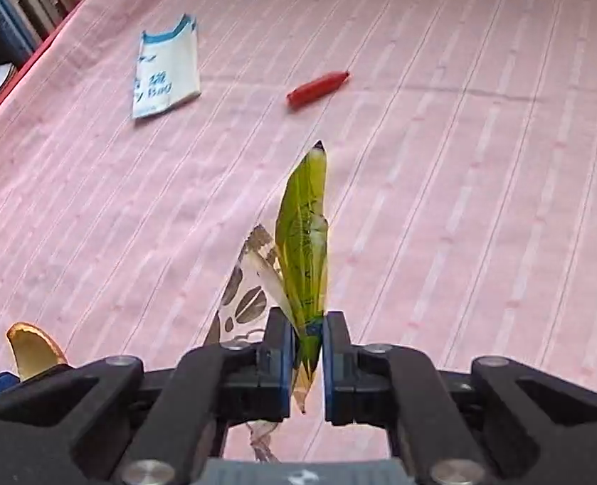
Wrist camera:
**Question:** Tell me the distance between the camera and the green snack wrapper.
**Answer:** 0.143 m

